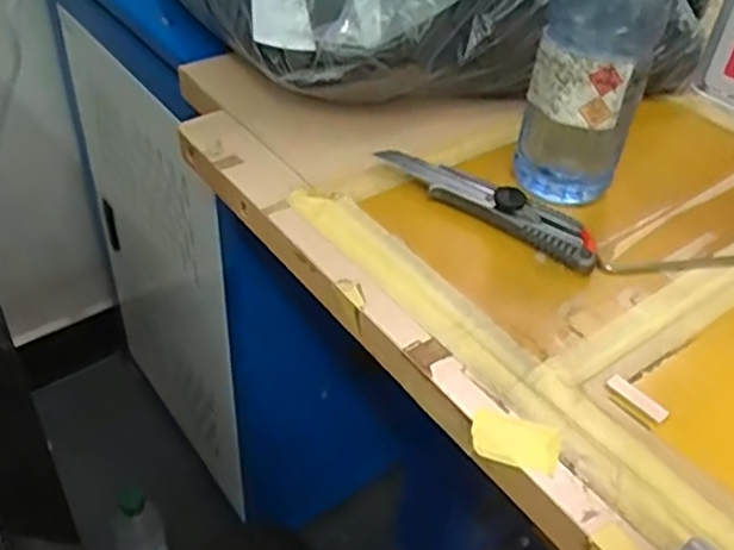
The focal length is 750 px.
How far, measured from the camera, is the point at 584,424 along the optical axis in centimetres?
38.3

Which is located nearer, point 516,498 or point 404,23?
point 516,498

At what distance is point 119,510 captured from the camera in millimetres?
982

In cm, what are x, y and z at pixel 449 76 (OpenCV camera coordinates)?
(6.4, -15.3, 57.7)

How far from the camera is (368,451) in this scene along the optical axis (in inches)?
44.95

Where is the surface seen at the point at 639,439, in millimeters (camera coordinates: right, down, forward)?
(136, 83, 375)

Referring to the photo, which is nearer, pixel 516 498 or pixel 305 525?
pixel 516 498

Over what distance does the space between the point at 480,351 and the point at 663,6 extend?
0.240 metres

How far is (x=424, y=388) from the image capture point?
1.345 ft

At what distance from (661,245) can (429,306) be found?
17.5 cm

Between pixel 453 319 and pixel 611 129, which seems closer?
pixel 453 319

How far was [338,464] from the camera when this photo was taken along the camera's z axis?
112.4 cm

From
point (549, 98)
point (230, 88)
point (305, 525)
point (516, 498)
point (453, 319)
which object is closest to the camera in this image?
point (516, 498)

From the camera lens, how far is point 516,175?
0.551 meters

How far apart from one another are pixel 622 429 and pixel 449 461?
2.790 feet

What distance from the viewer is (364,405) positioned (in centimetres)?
104.5

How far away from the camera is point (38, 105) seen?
3.201ft

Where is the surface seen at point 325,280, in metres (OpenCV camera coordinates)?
(-0.026, 0.003, 0.467)

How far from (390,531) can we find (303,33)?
3.004ft

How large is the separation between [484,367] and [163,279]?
102.3 centimetres

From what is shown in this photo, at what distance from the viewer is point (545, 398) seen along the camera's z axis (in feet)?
1.295

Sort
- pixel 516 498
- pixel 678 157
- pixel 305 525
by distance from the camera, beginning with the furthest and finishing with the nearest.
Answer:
pixel 305 525 → pixel 678 157 → pixel 516 498

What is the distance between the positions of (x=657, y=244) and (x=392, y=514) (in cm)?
84.4
